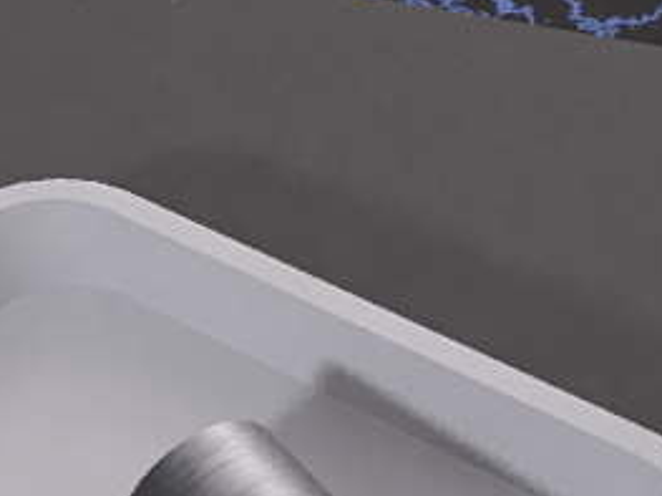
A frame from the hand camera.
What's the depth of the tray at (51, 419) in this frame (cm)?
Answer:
28.9
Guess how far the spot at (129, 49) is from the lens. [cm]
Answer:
39.6
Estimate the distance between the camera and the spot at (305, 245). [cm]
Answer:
33.0
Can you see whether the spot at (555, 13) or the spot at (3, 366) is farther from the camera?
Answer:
spot at (555, 13)
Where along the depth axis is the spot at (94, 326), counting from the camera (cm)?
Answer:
30.9
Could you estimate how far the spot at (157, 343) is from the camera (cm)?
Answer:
30.4
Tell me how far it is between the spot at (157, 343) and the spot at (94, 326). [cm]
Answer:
1.5
